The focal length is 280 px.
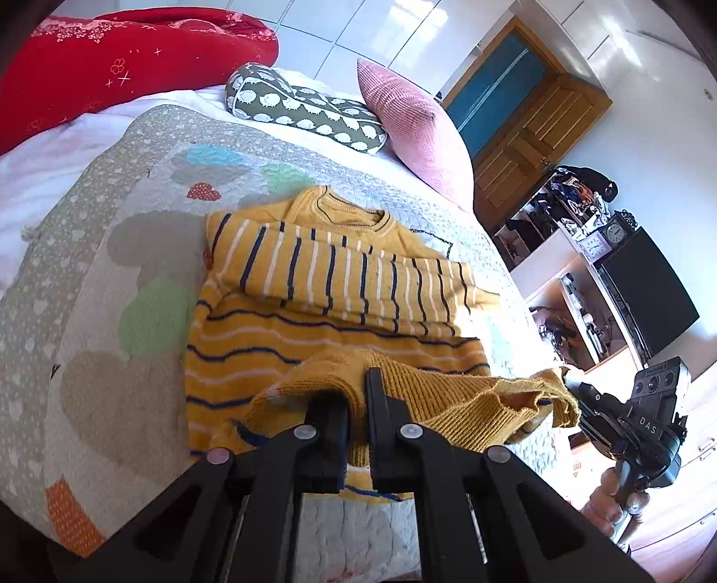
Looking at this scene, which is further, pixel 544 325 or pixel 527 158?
pixel 527 158

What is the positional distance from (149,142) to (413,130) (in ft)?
1.64

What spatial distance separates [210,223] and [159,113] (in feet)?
1.08

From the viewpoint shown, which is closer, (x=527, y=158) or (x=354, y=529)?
(x=354, y=529)

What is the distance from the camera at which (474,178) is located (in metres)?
2.84

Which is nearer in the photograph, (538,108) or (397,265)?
(397,265)

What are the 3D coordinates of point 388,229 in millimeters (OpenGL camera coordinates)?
(48, 98, -437)

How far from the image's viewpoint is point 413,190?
0.66 metres

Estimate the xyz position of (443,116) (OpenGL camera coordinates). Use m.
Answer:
(0.177, 0.367, -0.489)

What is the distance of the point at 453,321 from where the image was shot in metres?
0.36

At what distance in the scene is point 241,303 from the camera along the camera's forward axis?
0.23 m

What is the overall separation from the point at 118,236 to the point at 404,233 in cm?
40.2

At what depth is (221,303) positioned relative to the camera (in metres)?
0.23

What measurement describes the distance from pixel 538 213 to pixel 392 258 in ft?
7.10

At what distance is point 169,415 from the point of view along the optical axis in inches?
6.17

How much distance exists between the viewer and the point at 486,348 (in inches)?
16.18

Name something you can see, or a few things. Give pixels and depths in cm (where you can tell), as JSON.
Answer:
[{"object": "pink pillow", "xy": [414, 130], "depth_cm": 51.4}, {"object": "television", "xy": [648, 287]}, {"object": "patchwork quilt", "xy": [107, 268]}, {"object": "dotted green cushion", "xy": [304, 113], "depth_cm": 52.6}, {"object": "red bolster", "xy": [107, 67]}, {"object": "wooden door", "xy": [519, 130], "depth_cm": 231.7}]

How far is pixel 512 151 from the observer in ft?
7.83
